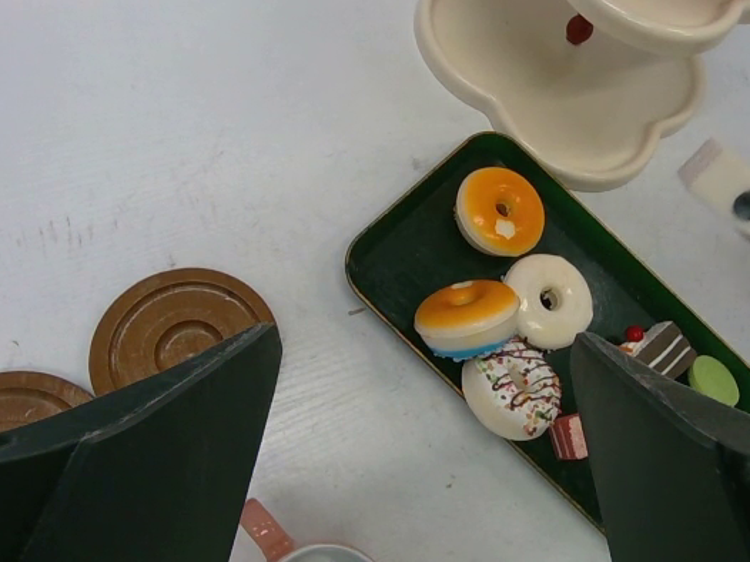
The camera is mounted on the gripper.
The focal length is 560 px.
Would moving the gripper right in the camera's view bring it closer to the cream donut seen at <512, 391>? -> yes
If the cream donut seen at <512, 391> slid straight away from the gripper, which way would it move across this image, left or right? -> right
